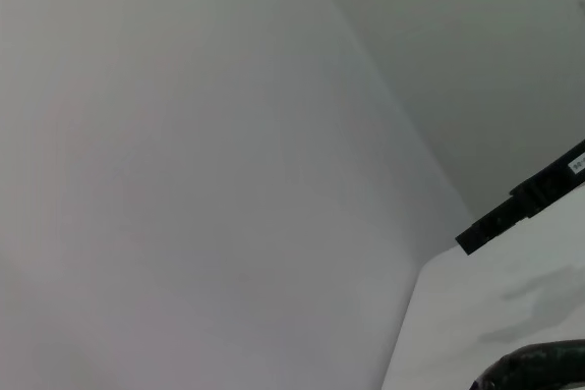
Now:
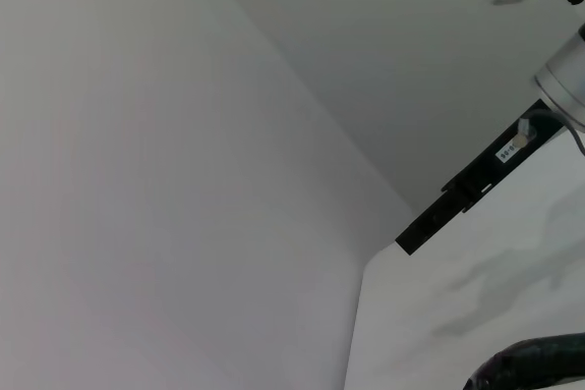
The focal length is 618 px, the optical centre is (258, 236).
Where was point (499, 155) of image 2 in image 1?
[571, 165]
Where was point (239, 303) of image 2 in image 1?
[294, 280]
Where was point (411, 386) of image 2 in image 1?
[451, 384]
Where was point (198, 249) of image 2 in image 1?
[263, 223]
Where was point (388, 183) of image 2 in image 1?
[455, 191]
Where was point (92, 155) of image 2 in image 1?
[178, 120]
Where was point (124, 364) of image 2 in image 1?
[184, 313]
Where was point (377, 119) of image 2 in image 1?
[453, 126]
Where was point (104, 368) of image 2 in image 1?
[166, 313]
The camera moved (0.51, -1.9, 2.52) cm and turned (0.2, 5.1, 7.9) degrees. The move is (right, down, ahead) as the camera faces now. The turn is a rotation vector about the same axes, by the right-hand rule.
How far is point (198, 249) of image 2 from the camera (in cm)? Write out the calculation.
Same point in image 1: (263, 223)
Lens distortion: small
With the camera's turn undone = (263, 223) rotated by (-0.2, -5.1, -7.9) degrees = (206, 228)
Shift in y = 228 - 249 = -21 px
Pixels from centre = 228 - 236 = -8 px
Depth = (focal length * move down - pixels from centre * move ahead) / shift = (618 * (-1.9) - (-8) * 2.52) / (-21) = (-1174.2 - (-20.16)) / (-21) = -1154.04 / (-21) = 55.0 cm
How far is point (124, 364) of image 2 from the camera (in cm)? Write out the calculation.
Same point in image 1: (184, 313)
Lens distortion: small
With the camera's turn undone = (184, 313) rotated by (-0.2, -5.1, -7.9) degrees = (139, 330)
Shift in y = 330 - 364 = -34 px
Pixels from centre = 330 - 236 = 94 px
Depth = (focal length * move down - pixels from centre * move ahead) / shift = (618 * (-1.9) - 94 * 2.52) / (-34) = (-1174.2 - 236.88) / (-34) = -1411.08 / (-34) = 41.5 cm
